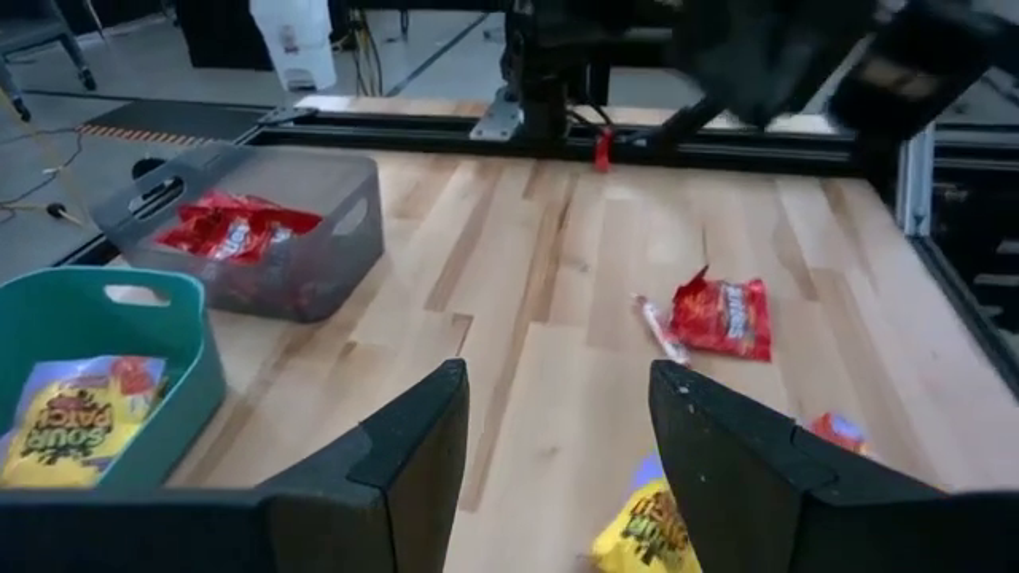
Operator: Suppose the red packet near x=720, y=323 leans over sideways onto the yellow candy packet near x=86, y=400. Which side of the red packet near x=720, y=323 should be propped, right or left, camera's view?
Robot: left
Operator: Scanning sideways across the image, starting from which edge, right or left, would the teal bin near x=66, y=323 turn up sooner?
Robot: left
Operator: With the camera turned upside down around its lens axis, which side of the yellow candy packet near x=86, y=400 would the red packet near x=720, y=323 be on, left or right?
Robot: left
